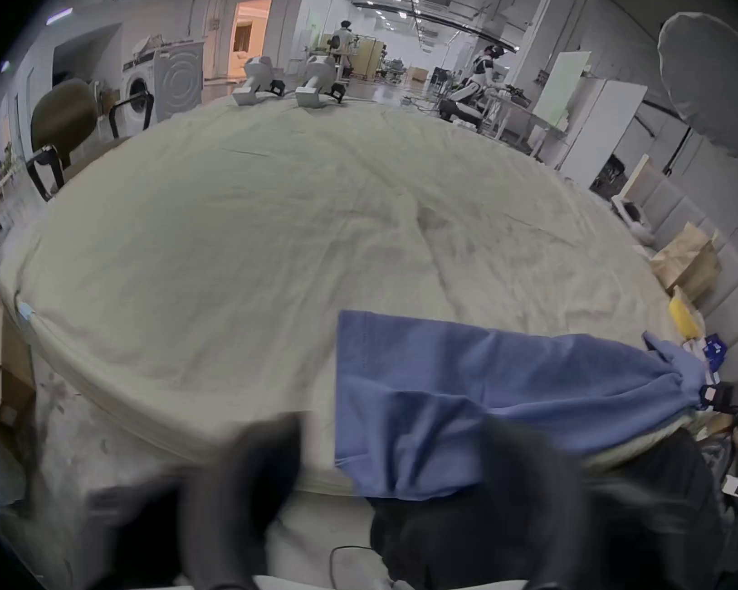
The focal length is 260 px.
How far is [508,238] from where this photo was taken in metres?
0.323

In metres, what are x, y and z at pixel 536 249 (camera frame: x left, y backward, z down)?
(-0.247, -0.326, -0.071)

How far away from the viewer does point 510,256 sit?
0.293 m

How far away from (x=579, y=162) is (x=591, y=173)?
1.336 ft

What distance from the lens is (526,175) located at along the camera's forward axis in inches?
24.16

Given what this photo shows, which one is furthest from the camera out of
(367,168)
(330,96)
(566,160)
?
(566,160)

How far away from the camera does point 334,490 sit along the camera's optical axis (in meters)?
0.123

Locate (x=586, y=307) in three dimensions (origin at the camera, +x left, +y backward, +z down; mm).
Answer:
(-293, -266, 15)

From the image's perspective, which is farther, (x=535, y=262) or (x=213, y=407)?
(x=535, y=262)

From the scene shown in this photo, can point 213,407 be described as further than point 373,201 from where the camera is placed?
No

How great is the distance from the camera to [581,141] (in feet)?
7.026

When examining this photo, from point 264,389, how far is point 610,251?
0.742 m

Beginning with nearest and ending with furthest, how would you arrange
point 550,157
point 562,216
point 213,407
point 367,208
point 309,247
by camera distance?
point 213,407
point 309,247
point 367,208
point 562,216
point 550,157

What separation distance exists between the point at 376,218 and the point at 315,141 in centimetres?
26.7

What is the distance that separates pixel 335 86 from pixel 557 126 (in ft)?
12.251

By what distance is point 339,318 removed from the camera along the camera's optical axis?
185mm

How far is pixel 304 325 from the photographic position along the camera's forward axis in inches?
7.13

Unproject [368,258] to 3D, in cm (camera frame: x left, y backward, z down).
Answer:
(0.1, -23.7, -3.4)

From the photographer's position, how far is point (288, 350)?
0.166 metres

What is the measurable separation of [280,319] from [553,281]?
327mm

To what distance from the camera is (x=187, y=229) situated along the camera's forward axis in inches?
8.85

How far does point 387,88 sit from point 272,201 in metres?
6.253

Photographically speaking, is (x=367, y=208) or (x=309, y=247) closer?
(x=309, y=247)
